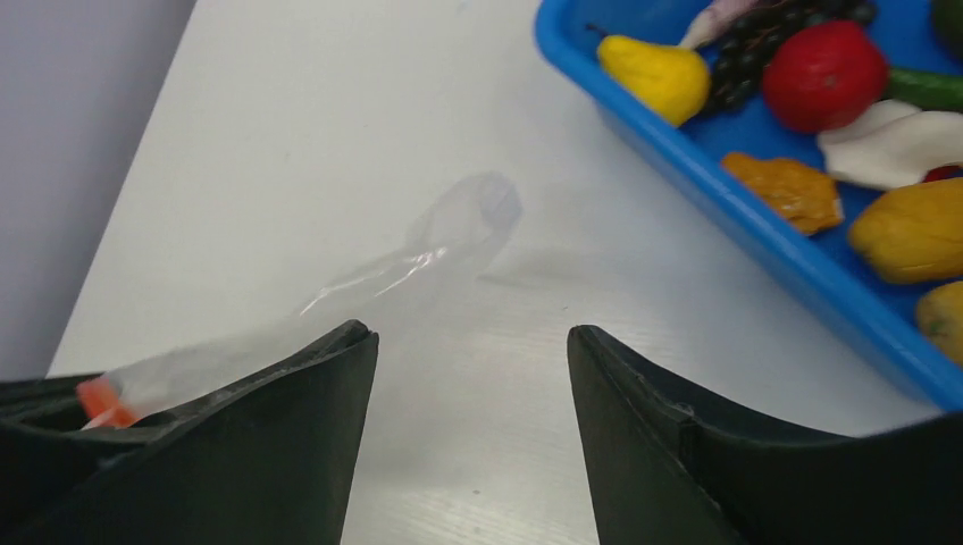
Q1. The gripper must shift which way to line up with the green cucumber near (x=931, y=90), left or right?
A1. Right

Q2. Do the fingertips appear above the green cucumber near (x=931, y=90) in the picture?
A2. No

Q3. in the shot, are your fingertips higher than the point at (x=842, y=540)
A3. Yes

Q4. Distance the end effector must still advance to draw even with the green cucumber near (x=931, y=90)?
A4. 23.1 cm

